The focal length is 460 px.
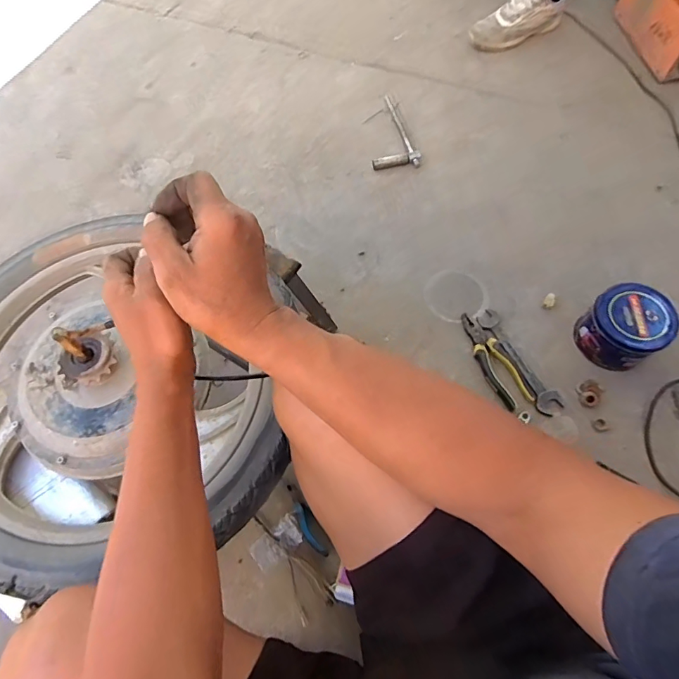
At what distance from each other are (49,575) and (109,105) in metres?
1.10

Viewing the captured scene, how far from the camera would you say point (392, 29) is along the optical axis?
119.2 centimetres

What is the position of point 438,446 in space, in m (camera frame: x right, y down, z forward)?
(0.071, 0.078, 0.338)

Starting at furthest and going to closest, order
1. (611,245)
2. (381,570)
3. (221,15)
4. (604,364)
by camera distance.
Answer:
(221,15), (611,245), (604,364), (381,570)

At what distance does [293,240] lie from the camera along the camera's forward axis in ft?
3.19

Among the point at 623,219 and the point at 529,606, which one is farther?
the point at 623,219

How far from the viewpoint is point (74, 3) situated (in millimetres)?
1301

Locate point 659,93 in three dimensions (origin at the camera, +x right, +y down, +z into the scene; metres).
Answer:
(0.690, -0.532, 1.035)

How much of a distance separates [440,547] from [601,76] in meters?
1.18

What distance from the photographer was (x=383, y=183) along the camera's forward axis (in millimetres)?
1017

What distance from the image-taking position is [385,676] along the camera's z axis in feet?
1.26

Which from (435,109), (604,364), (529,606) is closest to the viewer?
(529,606)

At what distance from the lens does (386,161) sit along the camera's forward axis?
40.07 inches

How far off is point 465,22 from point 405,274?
0.76m

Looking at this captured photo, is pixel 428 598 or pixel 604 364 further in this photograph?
pixel 604 364

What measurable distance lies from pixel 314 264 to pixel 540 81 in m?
0.74

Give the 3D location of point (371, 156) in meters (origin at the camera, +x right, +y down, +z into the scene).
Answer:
(0.068, -0.409, 1.030)

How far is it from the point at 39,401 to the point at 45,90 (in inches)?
42.06

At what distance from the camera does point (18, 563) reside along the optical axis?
0.41 meters

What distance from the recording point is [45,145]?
1.06m

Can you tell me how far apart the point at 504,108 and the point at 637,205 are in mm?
377

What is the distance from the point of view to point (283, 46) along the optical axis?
3.927ft

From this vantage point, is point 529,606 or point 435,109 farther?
point 435,109
